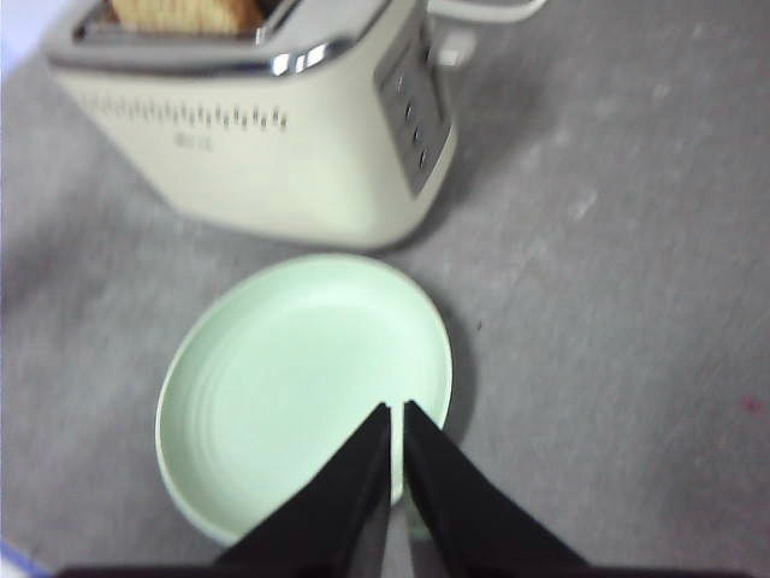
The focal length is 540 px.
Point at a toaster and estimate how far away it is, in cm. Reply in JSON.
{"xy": [303, 127], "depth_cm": 30.7}
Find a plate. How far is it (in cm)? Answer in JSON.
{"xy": [321, 337], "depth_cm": 39.1}
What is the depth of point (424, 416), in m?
0.11
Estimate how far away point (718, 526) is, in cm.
27.6
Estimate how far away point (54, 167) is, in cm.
60.1
